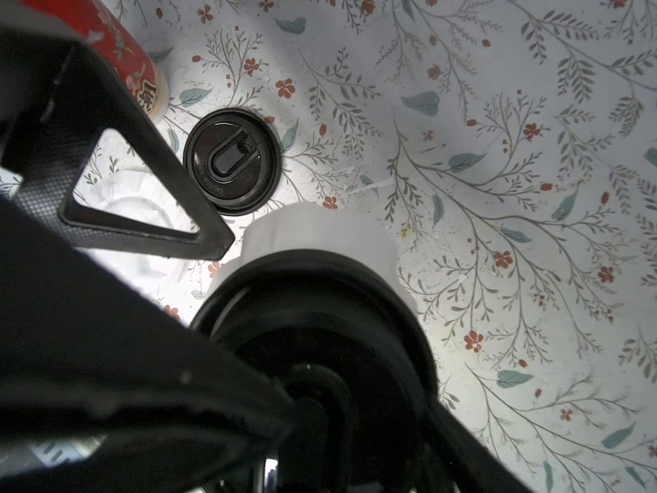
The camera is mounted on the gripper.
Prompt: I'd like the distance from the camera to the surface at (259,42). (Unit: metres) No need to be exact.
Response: About 0.23 metres.

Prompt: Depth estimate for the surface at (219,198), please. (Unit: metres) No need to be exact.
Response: About 0.22 metres.

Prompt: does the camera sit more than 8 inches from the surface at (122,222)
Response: No.

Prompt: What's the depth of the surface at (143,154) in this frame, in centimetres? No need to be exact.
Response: About 9 centimetres.

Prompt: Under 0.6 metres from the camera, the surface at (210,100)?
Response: Yes.

